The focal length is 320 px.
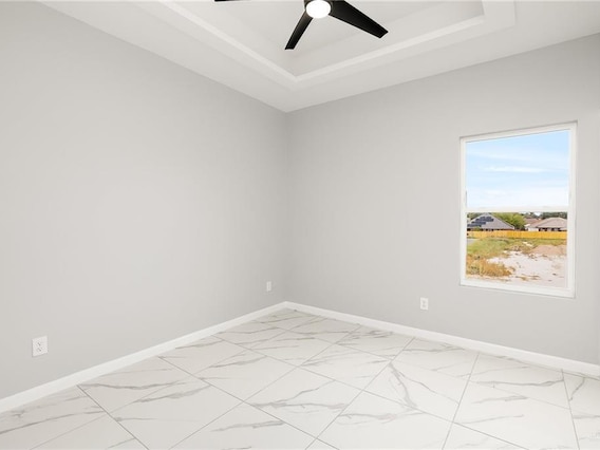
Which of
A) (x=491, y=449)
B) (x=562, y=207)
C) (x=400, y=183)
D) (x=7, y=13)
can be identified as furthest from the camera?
(x=400, y=183)

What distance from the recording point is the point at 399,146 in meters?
3.55

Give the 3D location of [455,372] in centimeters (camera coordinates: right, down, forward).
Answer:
(130, 123, 264)

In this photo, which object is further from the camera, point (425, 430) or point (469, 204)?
point (469, 204)

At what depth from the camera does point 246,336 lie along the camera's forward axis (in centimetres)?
354

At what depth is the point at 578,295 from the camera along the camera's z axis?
8.58ft

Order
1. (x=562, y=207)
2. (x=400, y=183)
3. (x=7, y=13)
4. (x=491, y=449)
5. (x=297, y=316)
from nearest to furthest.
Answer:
(x=491, y=449) < (x=7, y=13) < (x=562, y=207) < (x=400, y=183) < (x=297, y=316)

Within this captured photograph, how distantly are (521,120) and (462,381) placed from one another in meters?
2.33

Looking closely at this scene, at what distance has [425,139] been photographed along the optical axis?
3.38 m

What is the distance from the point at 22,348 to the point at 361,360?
8.48ft

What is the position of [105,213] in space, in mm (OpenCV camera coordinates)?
(-1609, -92, 2721)

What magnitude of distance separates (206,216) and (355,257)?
1.81 metres

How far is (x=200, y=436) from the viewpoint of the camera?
193cm

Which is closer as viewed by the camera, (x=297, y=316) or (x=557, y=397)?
(x=557, y=397)

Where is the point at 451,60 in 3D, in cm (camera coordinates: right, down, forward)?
(145, -156, 301)

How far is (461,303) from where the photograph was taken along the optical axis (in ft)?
10.4

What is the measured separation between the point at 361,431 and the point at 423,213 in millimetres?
2210

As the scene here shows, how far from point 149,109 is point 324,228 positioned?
237cm

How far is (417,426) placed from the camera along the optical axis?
6.48 feet

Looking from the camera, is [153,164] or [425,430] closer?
[425,430]

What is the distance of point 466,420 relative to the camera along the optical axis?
78.9 inches

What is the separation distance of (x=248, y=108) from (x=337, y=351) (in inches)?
118

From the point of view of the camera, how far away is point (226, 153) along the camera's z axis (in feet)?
12.3
